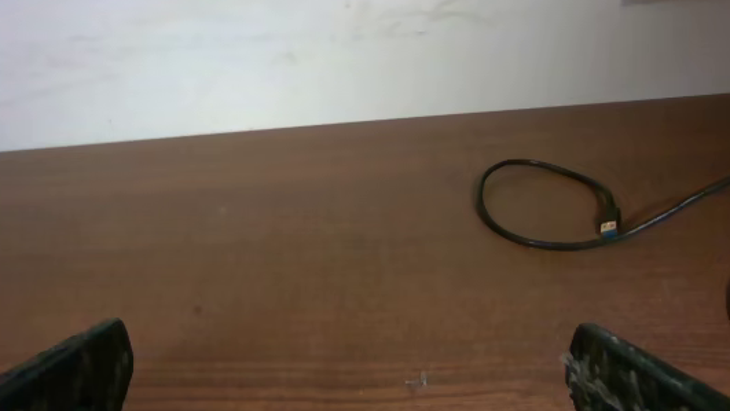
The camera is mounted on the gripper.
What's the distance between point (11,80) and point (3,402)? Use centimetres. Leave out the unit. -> 69.0
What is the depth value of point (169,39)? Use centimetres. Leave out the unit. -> 54.9
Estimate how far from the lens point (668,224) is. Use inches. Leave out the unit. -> 15.2
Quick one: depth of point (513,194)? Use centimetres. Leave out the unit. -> 44.1
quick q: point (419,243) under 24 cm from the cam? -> No.
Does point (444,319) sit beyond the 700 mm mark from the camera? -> No.
